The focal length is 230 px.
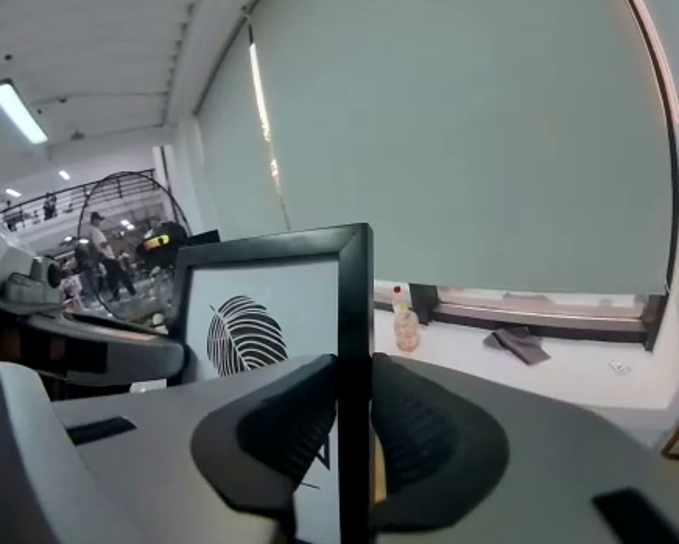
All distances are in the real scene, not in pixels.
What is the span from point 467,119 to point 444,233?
46.8 centimetres

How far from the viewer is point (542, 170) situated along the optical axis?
1.919 ft

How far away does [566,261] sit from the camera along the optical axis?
632mm

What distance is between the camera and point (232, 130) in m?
2.01

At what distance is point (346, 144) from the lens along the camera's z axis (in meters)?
1.13

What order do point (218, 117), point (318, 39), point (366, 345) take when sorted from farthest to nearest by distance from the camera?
1. point (218, 117)
2. point (318, 39)
3. point (366, 345)

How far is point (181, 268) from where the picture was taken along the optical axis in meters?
0.15

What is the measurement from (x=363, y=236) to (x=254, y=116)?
2132 millimetres

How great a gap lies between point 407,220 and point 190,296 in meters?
1.02

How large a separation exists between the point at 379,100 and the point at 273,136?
99.8 cm

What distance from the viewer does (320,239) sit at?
0.13 metres

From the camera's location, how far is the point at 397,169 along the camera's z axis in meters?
0.98

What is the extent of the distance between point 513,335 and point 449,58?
117.1 centimetres

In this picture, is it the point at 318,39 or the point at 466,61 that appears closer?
the point at 466,61

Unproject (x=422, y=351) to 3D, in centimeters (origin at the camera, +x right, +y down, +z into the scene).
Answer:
(37.1, 36.7, 102.9)

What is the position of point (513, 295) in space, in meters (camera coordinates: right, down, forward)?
(0.950, 0.157, 1.131)

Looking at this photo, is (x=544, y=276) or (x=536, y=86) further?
(x=544, y=276)

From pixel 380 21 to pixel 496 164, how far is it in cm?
84.5

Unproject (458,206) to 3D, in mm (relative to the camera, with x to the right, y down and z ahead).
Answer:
(477, -252, 852)

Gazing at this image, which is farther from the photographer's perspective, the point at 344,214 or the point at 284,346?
the point at 344,214

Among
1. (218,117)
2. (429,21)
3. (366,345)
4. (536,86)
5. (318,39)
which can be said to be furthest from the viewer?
(218,117)

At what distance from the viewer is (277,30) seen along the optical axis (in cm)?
113.4

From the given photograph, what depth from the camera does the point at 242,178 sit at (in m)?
2.16
